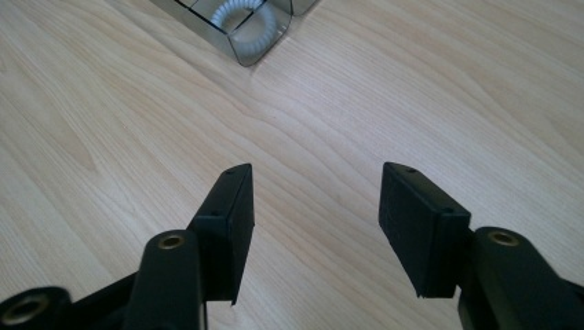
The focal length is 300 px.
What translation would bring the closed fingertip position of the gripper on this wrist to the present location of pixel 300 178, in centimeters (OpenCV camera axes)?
(-0.2, 0.0, 9.7)

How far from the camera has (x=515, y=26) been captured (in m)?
0.23

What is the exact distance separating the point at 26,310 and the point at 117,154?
0.20 metres

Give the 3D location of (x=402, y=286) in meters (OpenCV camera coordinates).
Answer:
(0.069, 0.074, 0.183)

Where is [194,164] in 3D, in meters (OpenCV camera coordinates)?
(-0.070, -0.001, 0.220)

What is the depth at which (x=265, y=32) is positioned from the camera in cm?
22.2

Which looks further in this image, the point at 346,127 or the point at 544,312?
the point at 346,127

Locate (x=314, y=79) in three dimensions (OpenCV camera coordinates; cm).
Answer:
(1.9, -6.7, 23.2)

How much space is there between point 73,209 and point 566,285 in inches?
10.50

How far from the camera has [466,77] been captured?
0.22 m

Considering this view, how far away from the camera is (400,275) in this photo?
0.606 feet

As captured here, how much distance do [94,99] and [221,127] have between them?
0.11 m

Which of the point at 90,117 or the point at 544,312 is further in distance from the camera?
the point at 90,117

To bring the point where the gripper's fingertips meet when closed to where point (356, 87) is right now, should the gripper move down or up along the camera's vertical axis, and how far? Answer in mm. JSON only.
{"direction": "up", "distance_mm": 68}

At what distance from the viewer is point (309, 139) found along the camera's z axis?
0.713 feet

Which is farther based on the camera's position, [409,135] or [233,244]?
[409,135]

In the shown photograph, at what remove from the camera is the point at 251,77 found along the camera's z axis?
0.24m

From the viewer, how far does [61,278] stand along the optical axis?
0.669 ft

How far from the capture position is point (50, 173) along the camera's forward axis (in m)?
0.23

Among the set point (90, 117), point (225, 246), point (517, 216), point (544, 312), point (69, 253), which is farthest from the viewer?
point (90, 117)

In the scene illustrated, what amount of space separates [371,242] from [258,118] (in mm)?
119

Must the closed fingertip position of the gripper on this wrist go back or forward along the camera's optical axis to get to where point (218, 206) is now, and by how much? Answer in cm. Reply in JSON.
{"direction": "back", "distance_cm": 3.7}

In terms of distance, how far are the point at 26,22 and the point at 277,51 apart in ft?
0.80

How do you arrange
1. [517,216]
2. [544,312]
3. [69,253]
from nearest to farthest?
[544,312], [517,216], [69,253]

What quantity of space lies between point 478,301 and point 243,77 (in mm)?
216

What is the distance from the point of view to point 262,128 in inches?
8.79

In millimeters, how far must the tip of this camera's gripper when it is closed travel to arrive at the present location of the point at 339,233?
94
